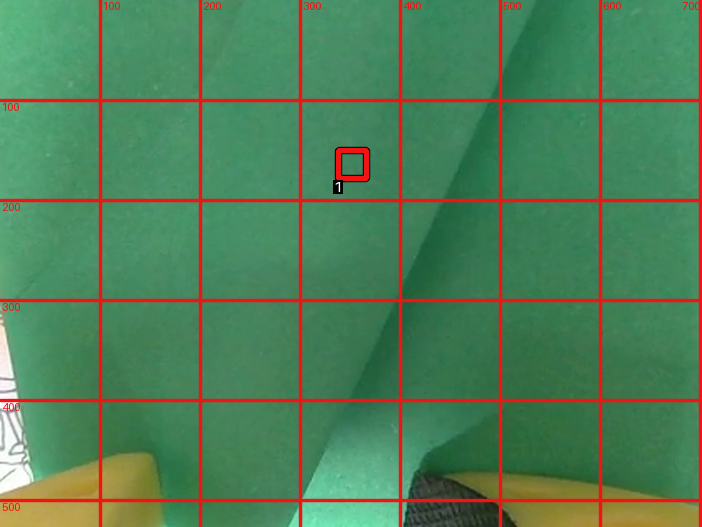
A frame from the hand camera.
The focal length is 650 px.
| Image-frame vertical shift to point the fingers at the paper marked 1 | up |
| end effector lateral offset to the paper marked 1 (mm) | right 4 |
